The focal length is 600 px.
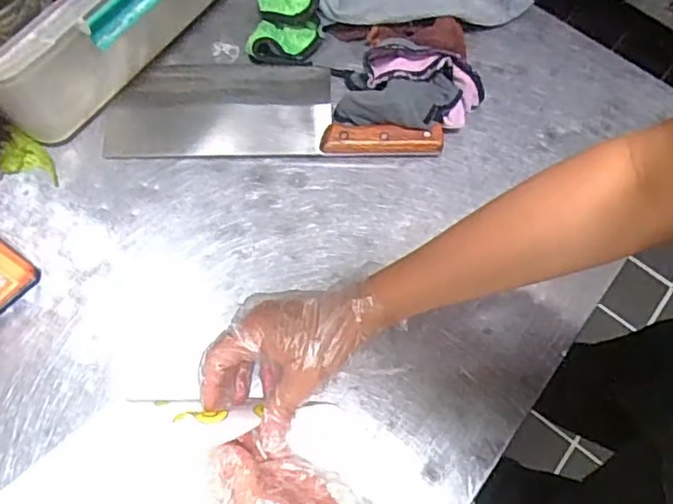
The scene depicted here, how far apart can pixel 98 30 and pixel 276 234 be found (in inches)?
8.96

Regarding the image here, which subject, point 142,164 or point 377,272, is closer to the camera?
point 377,272

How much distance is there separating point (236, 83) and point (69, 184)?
191 mm

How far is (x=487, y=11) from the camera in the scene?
646 millimetres

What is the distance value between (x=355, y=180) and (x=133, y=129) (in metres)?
0.23

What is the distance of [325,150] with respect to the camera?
578mm

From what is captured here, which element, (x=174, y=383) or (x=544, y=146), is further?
(x=544, y=146)

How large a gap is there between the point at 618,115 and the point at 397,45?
0.25 meters

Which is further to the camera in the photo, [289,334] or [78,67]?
[78,67]

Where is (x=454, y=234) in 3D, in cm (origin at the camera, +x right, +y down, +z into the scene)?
(8.3, -1.2, 42.0)

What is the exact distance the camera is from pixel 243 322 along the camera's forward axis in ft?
1.42

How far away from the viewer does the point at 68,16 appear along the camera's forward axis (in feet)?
1.52

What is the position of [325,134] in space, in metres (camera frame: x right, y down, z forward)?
(-0.011, -0.114, 0.577)

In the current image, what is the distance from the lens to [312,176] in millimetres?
584

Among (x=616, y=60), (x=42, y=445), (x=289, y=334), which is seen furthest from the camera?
(x=616, y=60)

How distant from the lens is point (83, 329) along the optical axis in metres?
0.53

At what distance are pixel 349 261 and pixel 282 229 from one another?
2.77 inches

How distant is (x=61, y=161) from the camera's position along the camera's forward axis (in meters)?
0.58

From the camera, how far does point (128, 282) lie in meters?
0.54

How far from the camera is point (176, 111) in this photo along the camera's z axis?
0.59 meters

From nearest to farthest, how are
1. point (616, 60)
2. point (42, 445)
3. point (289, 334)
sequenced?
point (289, 334) < point (42, 445) < point (616, 60)

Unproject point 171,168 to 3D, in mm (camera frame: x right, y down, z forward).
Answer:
(-161, -81, 581)

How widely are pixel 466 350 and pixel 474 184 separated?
6.51 inches
